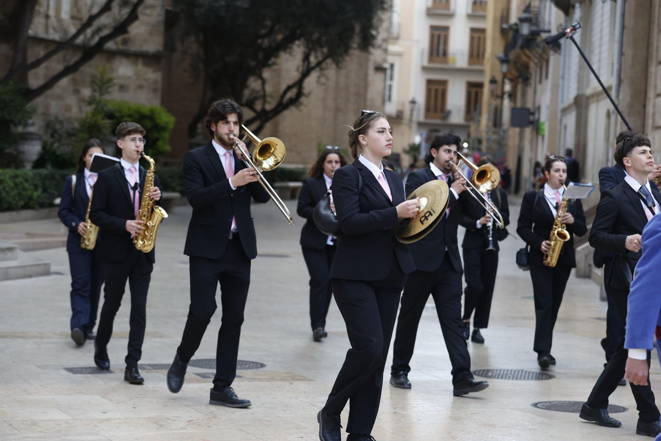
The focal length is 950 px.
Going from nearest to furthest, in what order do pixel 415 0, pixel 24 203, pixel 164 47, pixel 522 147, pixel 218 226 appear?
pixel 218 226
pixel 24 203
pixel 164 47
pixel 522 147
pixel 415 0

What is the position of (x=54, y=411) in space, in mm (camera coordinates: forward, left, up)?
(6059, 1754, -1213)

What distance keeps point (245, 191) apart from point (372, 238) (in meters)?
1.59

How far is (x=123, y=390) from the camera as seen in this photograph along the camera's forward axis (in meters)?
6.88

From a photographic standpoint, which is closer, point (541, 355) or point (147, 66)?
point (541, 355)

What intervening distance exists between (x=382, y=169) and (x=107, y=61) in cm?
2525

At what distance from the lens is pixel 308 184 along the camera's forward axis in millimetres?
10078

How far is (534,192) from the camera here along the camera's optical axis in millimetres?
9133

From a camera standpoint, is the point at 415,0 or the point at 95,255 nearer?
the point at 95,255

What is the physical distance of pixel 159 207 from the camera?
25.5 feet

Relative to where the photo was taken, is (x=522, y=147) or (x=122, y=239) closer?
(x=122, y=239)

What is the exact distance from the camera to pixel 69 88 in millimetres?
27719

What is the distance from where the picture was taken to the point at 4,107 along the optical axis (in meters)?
21.4

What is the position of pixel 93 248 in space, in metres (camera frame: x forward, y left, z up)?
(8.97, 2.23, -0.26)

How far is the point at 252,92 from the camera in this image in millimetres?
34062

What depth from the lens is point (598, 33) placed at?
2305cm

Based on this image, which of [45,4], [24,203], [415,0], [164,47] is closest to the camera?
[24,203]

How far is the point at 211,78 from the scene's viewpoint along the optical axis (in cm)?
3102

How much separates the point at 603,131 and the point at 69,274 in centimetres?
1330

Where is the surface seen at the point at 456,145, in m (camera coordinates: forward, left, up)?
(7.54, -1.00, 0.60)

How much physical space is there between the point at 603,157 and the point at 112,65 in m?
15.4

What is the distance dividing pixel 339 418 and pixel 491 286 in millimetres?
5218

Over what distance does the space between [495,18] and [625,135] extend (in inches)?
2067
